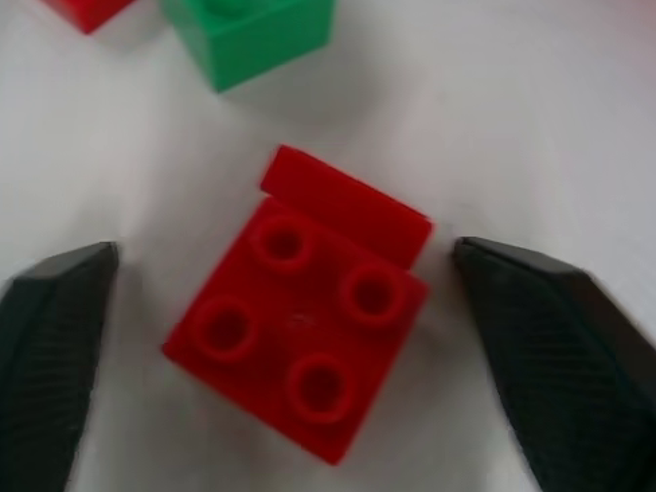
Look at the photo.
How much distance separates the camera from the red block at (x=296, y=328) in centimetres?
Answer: 8.6 centimetres
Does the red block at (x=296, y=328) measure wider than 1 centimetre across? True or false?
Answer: true
